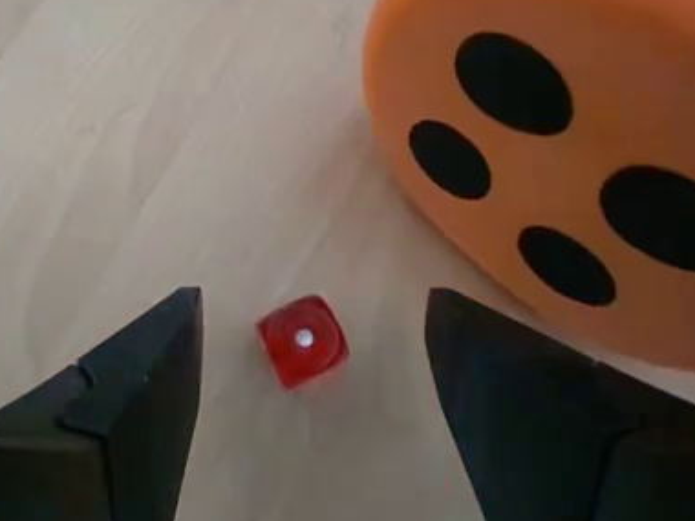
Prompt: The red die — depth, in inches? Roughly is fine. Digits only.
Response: 4

